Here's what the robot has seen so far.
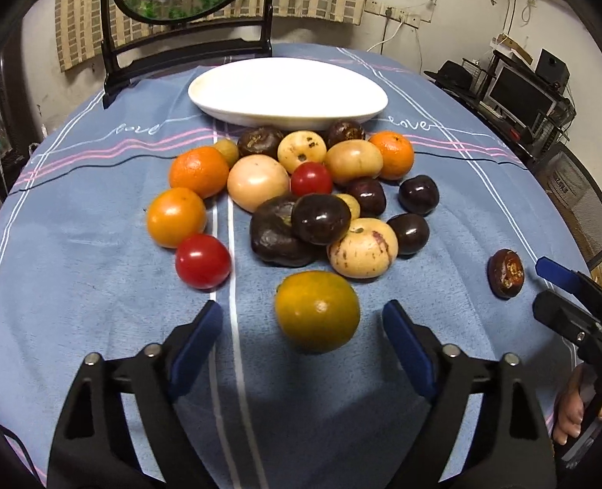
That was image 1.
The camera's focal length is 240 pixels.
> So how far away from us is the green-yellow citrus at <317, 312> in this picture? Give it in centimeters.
9.7 centimetres
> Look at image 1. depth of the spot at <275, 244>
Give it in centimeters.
12.8 centimetres
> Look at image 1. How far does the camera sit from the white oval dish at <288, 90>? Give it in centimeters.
28.4 centimetres
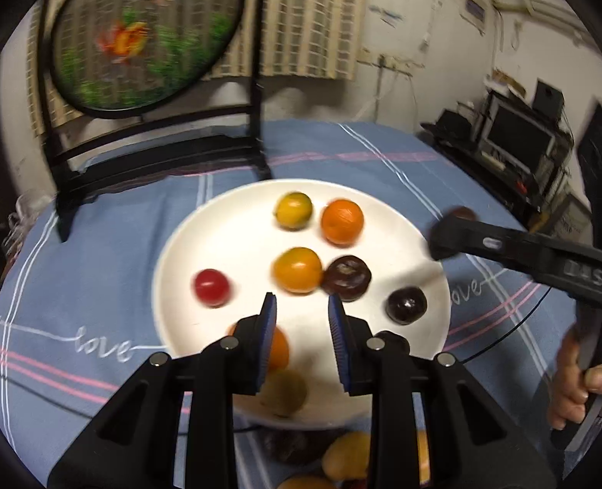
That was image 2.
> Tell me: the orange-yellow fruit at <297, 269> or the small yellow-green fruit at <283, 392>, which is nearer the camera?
the small yellow-green fruit
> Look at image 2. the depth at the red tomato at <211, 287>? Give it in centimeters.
16.9 centimetres
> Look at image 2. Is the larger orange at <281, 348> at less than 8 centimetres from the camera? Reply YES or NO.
NO
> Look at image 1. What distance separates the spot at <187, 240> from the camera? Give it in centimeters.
11.8 centimetres
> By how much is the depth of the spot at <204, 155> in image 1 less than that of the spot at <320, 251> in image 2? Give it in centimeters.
9.3 centimetres
